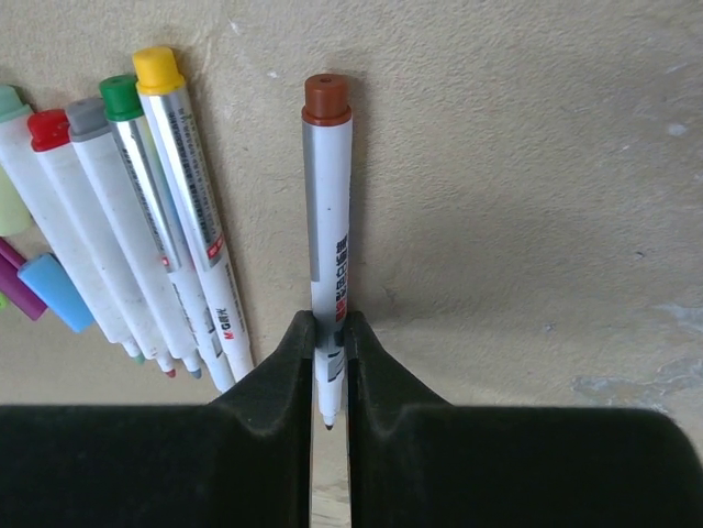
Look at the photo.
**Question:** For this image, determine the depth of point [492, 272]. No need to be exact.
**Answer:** The depth is 0.13 m.

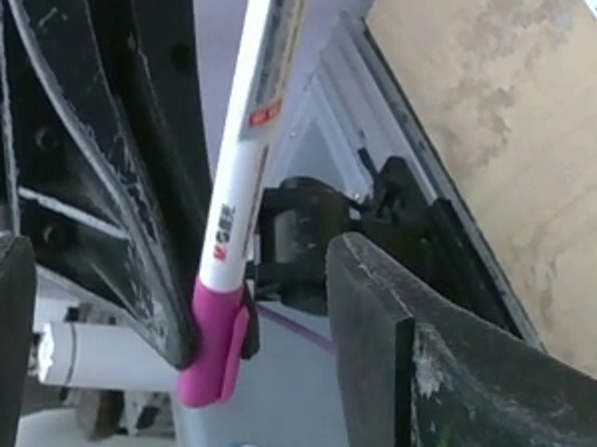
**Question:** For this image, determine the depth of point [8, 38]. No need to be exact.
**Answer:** The depth is 0.23 m.

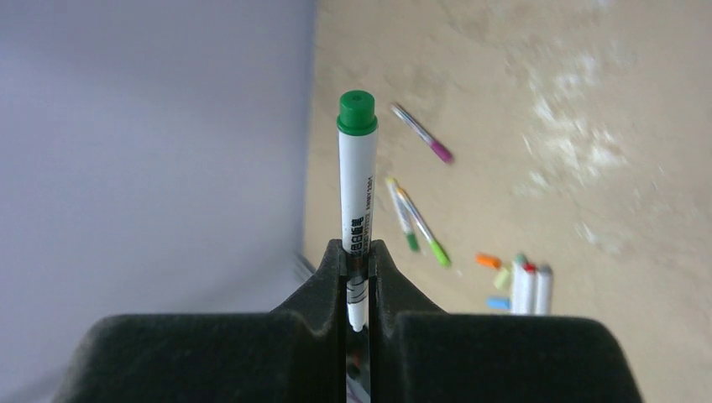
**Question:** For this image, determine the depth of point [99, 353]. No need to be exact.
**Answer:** The depth is 0.03 m.

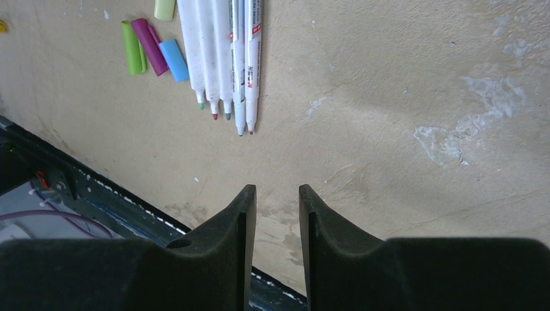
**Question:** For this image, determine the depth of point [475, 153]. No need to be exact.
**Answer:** The depth is 0.16 m.

